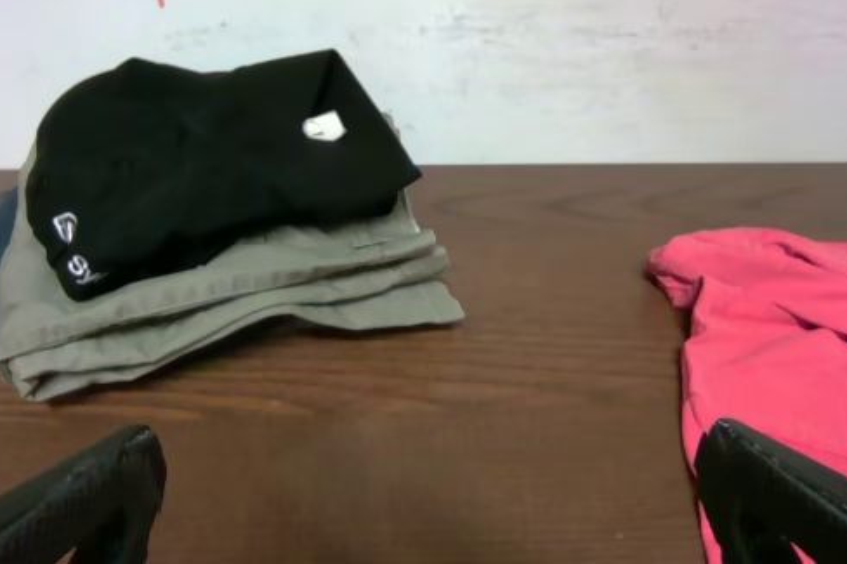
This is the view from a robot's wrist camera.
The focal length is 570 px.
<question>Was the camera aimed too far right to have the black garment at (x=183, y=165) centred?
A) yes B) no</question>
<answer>A</answer>
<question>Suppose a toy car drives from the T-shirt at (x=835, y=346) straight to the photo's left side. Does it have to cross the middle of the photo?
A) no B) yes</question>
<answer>B</answer>
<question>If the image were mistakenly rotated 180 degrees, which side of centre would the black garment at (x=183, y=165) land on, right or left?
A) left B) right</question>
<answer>B</answer>
